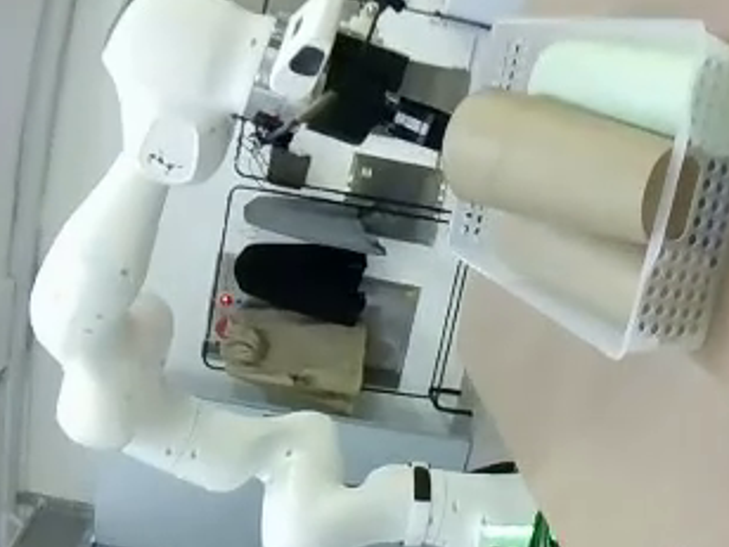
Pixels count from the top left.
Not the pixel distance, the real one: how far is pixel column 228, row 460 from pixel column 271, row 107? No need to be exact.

57 cm

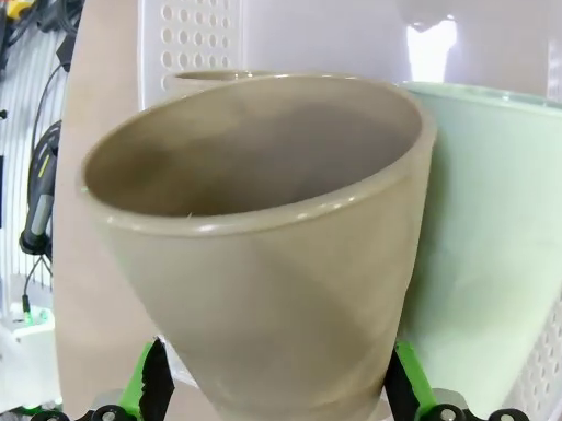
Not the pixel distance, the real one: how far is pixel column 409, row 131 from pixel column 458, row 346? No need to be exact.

9 cm

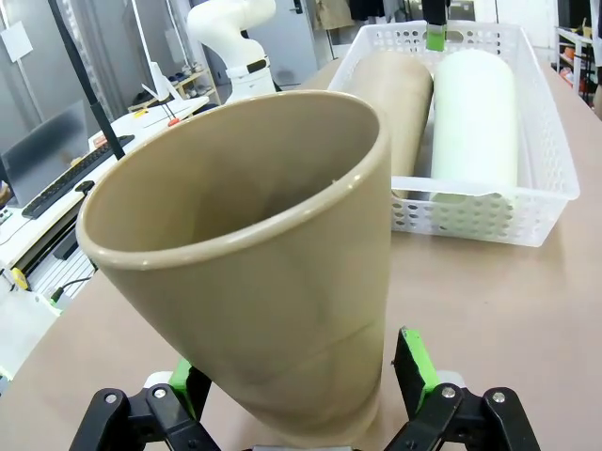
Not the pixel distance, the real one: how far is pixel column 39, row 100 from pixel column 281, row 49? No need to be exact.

260 cm

